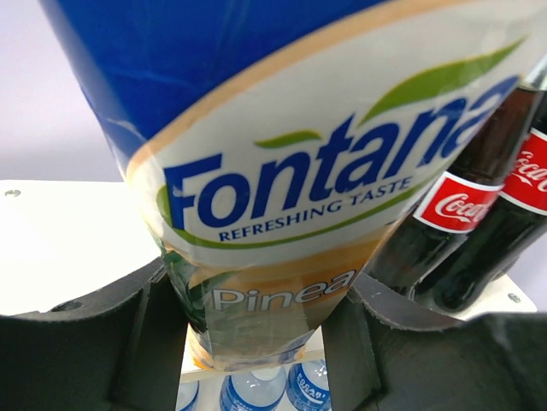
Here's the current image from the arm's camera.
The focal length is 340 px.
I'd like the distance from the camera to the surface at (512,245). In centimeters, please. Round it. 24 cm
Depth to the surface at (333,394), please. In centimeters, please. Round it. 11 cm
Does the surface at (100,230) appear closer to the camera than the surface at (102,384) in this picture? no
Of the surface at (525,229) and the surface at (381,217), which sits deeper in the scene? the surface at (525,229)
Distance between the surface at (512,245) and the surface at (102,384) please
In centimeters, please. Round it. 27 cm
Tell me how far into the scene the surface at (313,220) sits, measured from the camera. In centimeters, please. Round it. 6 cm
